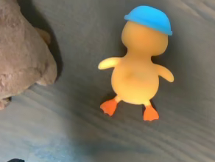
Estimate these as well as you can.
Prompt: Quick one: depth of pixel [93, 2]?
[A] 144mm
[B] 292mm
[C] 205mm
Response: B

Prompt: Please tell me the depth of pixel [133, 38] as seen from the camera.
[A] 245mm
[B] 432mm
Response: A

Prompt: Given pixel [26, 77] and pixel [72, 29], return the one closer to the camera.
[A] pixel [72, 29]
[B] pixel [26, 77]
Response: B

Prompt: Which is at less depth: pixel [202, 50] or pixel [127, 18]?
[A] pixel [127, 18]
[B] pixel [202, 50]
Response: A

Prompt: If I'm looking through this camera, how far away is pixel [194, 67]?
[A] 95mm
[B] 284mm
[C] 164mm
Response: B

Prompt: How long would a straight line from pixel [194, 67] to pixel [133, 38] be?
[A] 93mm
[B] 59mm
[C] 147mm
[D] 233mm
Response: A

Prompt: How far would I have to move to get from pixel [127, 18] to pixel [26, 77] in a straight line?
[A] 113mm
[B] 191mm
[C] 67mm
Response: A

